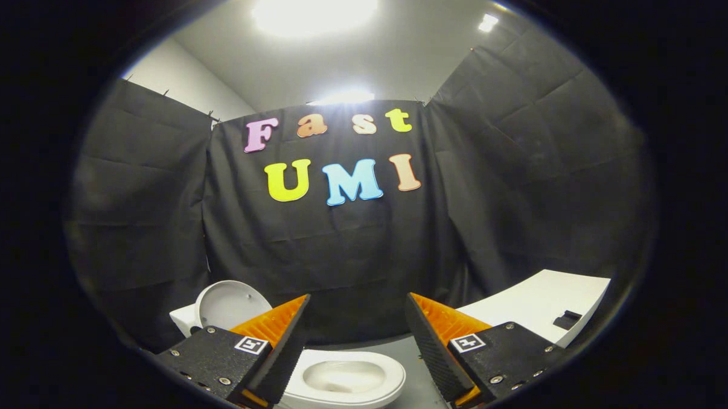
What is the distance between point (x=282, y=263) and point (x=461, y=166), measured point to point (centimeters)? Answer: Roughly 128.2 cm.
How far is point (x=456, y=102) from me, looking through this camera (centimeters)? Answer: 103.4 cm from the camera.
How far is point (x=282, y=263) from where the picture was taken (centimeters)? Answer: It's about 108.8 cm away.
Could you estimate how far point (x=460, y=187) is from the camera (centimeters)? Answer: Somewhere near 106.1 cm.
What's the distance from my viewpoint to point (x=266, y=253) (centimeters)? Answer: It's roughly 109.5 cm from the lens.
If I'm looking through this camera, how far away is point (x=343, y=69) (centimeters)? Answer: Close to 234.0 cm.
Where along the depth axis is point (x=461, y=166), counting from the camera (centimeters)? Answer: Close to 108.6 cm.
